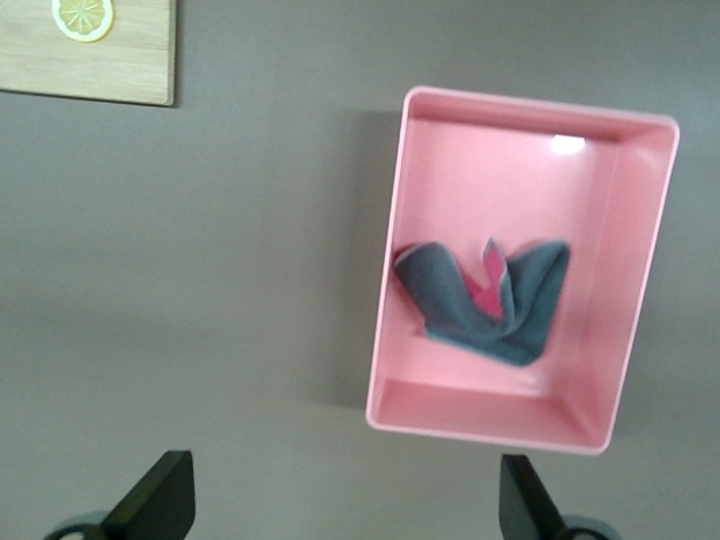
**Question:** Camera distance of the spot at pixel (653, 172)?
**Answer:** 468 mm

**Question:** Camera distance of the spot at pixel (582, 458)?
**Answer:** 610 mm

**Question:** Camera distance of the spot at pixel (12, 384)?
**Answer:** 638 mm

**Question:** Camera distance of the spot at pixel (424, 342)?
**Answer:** 599 mm

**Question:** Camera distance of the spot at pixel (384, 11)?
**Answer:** 529 mm

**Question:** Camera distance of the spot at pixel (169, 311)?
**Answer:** 608 mm

